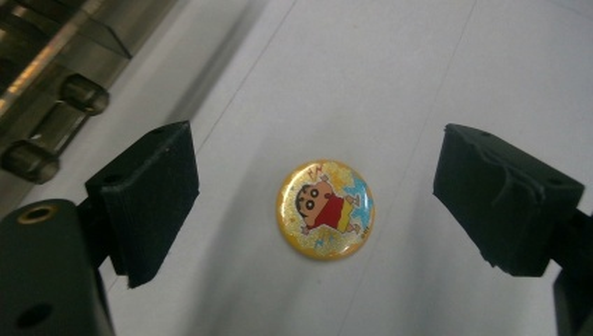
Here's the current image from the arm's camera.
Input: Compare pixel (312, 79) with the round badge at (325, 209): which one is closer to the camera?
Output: the round badge at (325, 209)
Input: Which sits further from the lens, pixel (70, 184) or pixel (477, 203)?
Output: pixel (70, 184)
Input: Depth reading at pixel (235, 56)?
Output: 15.7 centimeters
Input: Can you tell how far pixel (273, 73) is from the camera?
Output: 15.6 centimeters
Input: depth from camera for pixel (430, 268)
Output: 13.3 centimeters
